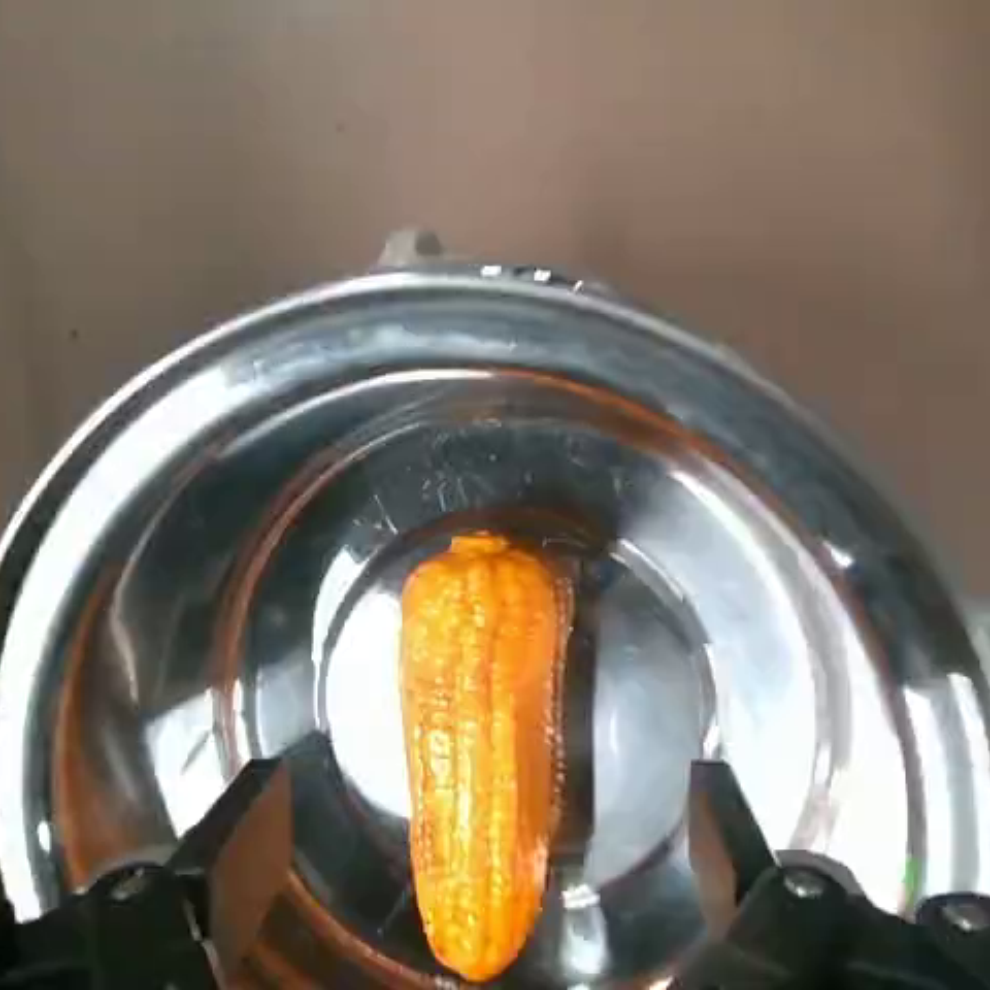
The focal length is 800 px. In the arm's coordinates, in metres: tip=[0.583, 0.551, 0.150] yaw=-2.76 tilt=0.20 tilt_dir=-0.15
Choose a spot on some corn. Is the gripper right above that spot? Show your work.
Corn: at (483, 704)
Where the gripper would land: (544, 698)
Error right in the image ≈ -0.014 m
Error up in the image ≈ 0.000 m
Image right, in the arm's axes = (cos(yaw), sin(yaw)) = (cos(-2.76), sin(-2.76)) = (-0.928, -0.372)
Image up, in the arm's axes = (-sin(yaw), cos(yaw)) = (0.372, -0.928)
Move = error right × image right + error up × image up = -0.014 × (-0.928, -0.372) + 0.000 × (0.372, -0.928) = (0.013, 0.005) m
Target = tip + move = (0.583, 0.551) + (0.013, 0.005) = (0.596, 0.556) m
Distance to move = √(0.013² + 0.005²) = 0.014 m
Lined up (within 0.02 m)? 0.014 < 0.02, so yes
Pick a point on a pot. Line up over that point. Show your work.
Pot: at (145, 537)
Where the gripper would land: (544, 698)
Error right in the image ≈ -0.097 m
Error up in the image ≈ 0.044 m
Image right, in the arm's axes = (cos(yaw), sin(yaw)) = (cos(-2.76), sin(-2.76)) = (-0.928, -0.372)
Image up, in the arm's axes = (-sin(yaw), cos(yaw)) = (0.372, -0.928)
Move = error right × image right + error up × image up = -0.097 × (-0.928, -0.372) + 0.044 × (0.372, -0.928) = (0.106, -0.005) m
Target = tip + move = (0.583, 0.551) + (0.106, -0.005) = (0.689, 0.546) m
Distance to move = √(0.106² + (-0.005)²) = 0.106 m
Lined up already (within 0.02 m)? 0.106 ≥ 0.02, so no
